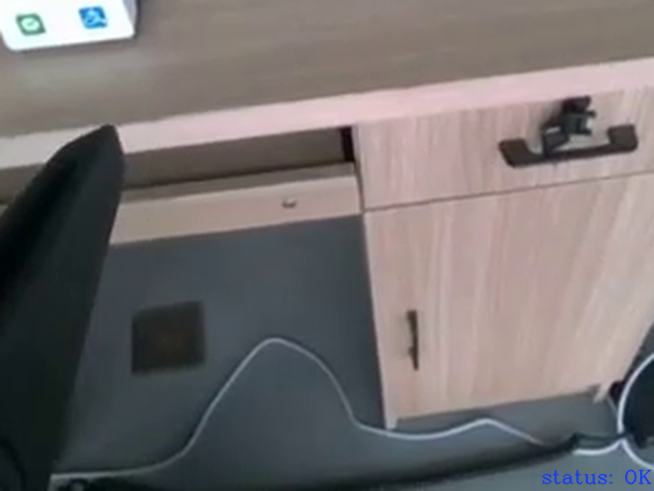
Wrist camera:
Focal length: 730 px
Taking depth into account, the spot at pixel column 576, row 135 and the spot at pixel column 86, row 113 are 365 mm apart.
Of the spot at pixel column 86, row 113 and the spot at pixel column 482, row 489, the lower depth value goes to the spot at pixel column 86, row 113.
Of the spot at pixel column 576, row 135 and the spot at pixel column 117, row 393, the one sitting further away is the spot at pixel column 117, row 393.
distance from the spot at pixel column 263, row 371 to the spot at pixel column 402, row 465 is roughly 252 mm
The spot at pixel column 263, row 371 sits 1153 mm from the camera.
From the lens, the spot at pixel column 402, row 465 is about 1122 mm away.
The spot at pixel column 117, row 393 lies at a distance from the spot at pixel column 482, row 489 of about 569 mm.
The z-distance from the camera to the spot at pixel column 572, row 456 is 1120 mm.
